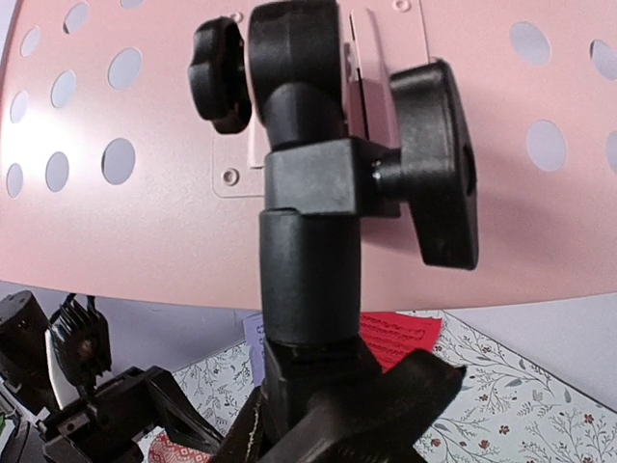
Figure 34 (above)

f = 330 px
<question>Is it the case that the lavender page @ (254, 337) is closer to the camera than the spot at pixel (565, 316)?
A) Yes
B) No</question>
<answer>B</answer>
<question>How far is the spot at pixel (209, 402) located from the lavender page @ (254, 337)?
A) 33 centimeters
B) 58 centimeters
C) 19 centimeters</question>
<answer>C</answer>
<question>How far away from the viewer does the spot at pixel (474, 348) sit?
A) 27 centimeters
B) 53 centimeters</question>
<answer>B</answer>
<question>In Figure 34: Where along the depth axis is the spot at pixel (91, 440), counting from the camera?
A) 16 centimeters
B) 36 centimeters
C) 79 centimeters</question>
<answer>A</answer>
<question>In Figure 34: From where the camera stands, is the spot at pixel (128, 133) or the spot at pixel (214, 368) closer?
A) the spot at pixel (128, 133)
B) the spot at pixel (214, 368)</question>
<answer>A</answer>
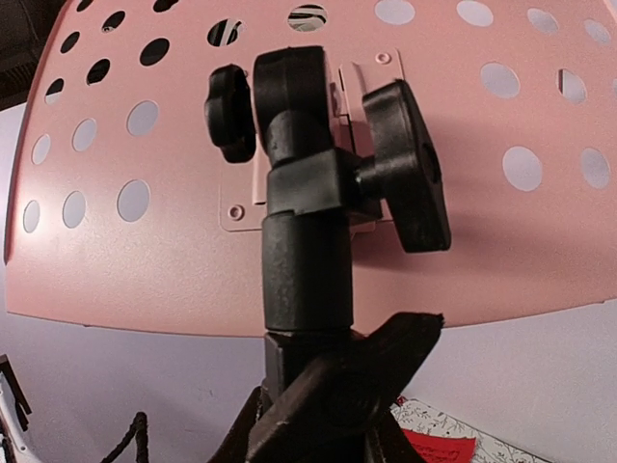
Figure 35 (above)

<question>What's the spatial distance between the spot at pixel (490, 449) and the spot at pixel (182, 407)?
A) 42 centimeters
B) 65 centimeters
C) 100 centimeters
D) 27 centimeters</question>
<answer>B</answer>
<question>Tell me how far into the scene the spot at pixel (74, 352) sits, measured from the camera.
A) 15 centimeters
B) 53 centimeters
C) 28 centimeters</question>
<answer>B</answer>
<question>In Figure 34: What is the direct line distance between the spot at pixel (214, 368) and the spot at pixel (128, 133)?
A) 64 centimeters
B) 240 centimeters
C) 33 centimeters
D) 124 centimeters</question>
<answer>A</answer>
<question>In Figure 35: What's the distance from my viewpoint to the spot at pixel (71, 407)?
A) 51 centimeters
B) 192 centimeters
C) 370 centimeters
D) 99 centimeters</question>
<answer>A</answer>
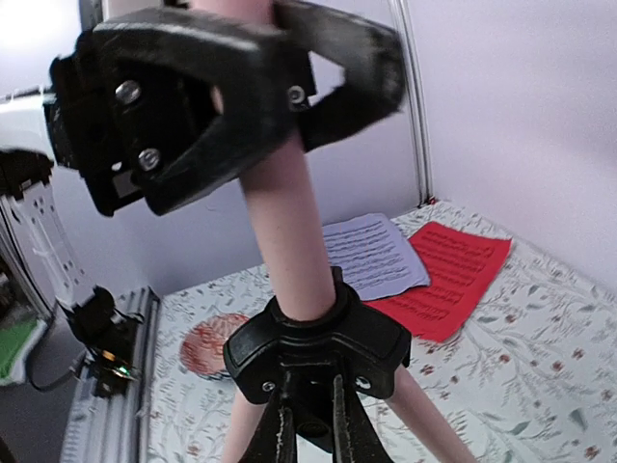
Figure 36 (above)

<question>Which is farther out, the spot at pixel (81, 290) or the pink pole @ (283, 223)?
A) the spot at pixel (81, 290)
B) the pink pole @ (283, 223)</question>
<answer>A</answer>
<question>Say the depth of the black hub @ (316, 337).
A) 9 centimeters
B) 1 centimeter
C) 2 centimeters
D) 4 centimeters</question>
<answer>A</answer>
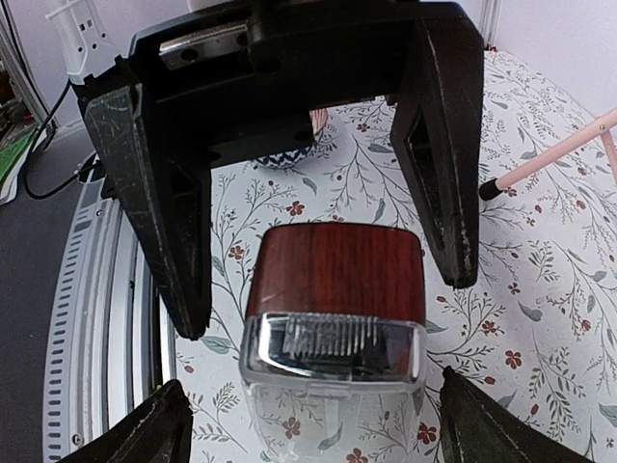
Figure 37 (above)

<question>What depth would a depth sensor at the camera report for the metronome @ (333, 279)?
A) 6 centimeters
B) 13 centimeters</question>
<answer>A</answer>
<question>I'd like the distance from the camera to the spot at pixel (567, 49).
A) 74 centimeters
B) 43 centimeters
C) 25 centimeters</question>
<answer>B</answer>
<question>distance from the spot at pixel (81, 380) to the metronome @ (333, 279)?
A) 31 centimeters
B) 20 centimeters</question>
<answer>A</answer>
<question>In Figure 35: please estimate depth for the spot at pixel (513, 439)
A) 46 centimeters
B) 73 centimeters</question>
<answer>A</answer>
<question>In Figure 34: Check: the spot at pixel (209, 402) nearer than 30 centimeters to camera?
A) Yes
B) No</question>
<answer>B</answer>
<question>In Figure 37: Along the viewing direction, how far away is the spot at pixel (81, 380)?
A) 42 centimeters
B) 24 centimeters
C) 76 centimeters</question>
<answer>B</answer>
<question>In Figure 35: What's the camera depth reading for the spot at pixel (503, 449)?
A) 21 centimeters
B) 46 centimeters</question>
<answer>B</answer>
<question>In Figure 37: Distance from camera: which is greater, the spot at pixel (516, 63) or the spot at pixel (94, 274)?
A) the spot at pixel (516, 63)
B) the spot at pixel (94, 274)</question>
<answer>A</answer>
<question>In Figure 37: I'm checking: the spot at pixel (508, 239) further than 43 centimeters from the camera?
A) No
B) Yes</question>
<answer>A</answer>
